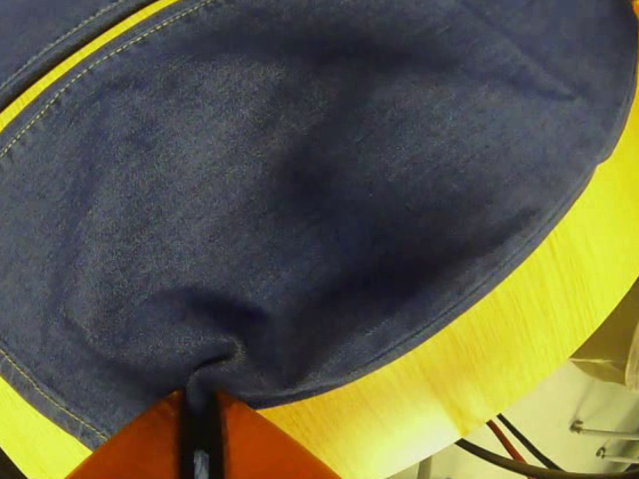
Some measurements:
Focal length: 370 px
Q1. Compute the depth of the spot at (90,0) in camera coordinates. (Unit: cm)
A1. 12.2 centimetres

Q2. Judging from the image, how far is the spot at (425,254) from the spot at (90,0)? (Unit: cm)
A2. 20.8 centimetres

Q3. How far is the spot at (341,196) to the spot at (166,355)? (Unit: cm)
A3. 9.2 centimetres

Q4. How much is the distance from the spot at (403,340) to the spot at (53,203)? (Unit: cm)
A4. 14.9 centimetres

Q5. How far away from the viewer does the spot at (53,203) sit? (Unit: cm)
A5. 11.6 centimetres

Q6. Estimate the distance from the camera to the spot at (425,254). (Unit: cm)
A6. 13.1 centimetres

